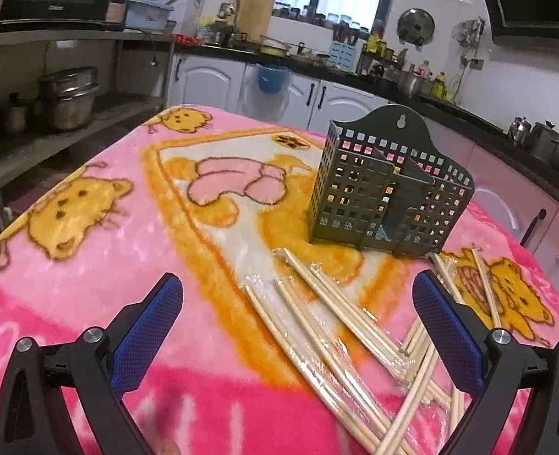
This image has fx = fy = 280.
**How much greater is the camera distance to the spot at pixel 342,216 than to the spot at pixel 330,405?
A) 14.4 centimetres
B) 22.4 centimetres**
A)

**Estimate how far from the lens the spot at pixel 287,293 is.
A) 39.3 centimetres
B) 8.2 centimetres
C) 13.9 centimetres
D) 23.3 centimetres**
D)

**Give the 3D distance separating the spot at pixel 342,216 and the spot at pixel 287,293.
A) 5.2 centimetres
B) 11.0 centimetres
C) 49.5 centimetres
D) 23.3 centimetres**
B)

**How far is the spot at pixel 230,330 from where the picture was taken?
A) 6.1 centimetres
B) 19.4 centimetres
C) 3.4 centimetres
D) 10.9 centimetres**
B)

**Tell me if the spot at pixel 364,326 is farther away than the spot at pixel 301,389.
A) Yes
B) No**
A)

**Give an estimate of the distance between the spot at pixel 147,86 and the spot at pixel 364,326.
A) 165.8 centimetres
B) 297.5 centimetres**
A)

